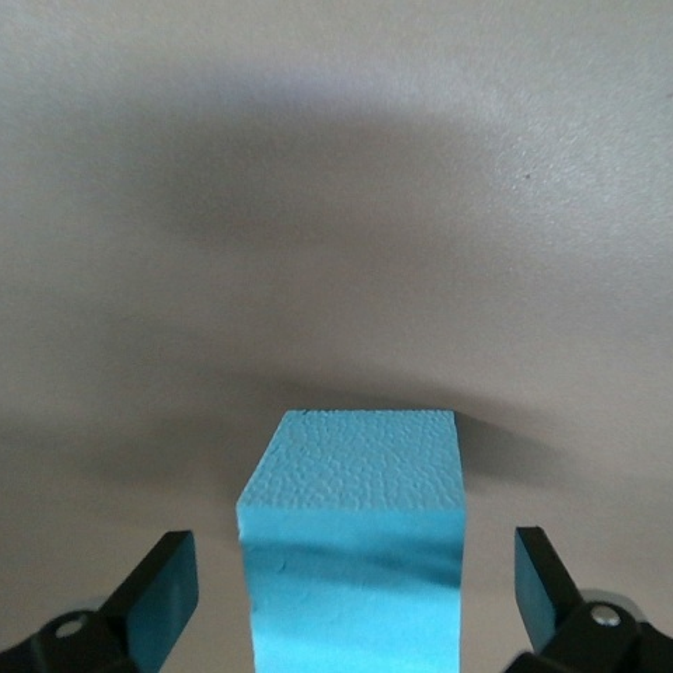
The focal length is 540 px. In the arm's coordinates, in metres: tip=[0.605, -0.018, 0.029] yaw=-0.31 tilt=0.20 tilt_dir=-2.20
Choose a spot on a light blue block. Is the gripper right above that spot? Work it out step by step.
Light blue block: pixel (356, 541)
Where the gripper would land: (357, 536)
Error right in the image ≈ 0.003 m
Error up in the image ≈ 0.017 m
Image right, in the arm's axes = (cos(yaw), sin(yaw)) = (cos(-0.31), sin(-0.31)) = (0.952, -0.305)
Image up, in the arm's axes = (-sin(yaw), cos(yaw)) = (0.305, 0.952)
Move = error right × image right + error up × image up = 0.003 × (0.952, -0.305) + 0.017 × (0.305, 0.952) = (0.008, 0.015) m
New position = tip + move = (0.605, -0.018) + (0.008, 0.015) = (0.613, -0.003) m
Distance to move = √(0.008² + 0.015²) = 0.017 m
Lined up (within 0.02 m)? 0.017 < 0.02, so yes
